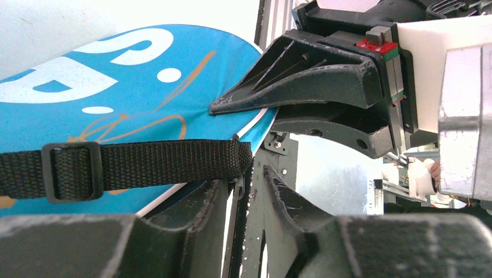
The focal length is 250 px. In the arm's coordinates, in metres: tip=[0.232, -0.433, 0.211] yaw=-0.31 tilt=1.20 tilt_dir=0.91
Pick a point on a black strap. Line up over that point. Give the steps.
Black strap: at (144, 164)
Spot straight below the gripper: (244, 169)
Offset right in the picture ~ -0.060 m
Offset up in the picture ~ 0.000 m
Picture right, in the arm's axes = (cos(yaw), sin(yaw)) = (cos(-0.31), sin(-0.31)) = (0.952, -0.305)
Picture up, in the arm's axes = (-sin(yaw), cos(yaw)) = (0.305, 0.952)
Move = offset right * picture right + offset up * picture up = -0.060 * (0.952, -0.305) + 0.000 * (0.305, 0.952) = (-0.057, 0.018) m
New position = tip + move = (0.232, -0.433) + (-0.057, 0.018) = (0.175, -0.415) m
Length of the move = sqrt((-0.057)**2 + 0.018**2) = 0.060 m
Already lined up (within 0.02 m)? 0.060 >= 0.02, so no
